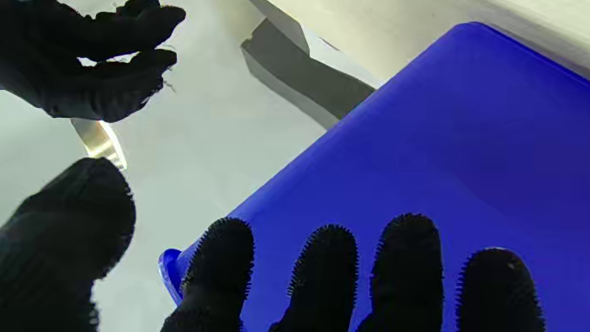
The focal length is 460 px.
### At what distance from the camera does the point at (261,218) appear? I need it in cm. Round it.
28 cm.

### Estimate how far from the lens the point at (175,95) is. I need it in cm. Round it.
81 cm.

### Is the point at (560,265) or the point at (173,237) the nearer one?
The point at (560,265).

### How far would I have to move to get from the point at (173,237) to the point at (261,218) in a straight line? I need it in cm. Round it.
45 cm.

### What depth does the camera see the point at (32,115) at? I need it in cm. Round it.
88 cm.

